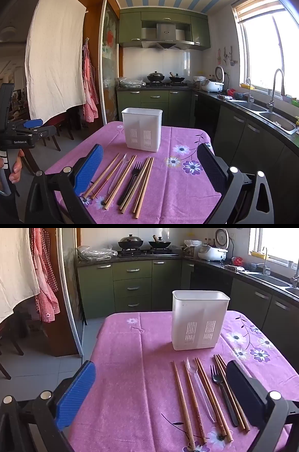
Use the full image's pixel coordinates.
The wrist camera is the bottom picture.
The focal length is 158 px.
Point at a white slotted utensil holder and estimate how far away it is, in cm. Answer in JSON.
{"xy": [200, 320], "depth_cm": 39.3}
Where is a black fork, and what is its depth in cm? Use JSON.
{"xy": [229, 406], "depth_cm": 27.4}
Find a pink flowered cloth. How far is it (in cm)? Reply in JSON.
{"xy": [123, 355], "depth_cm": 41.6}
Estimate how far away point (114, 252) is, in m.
1.734
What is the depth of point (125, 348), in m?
0.445
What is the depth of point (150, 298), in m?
2.024
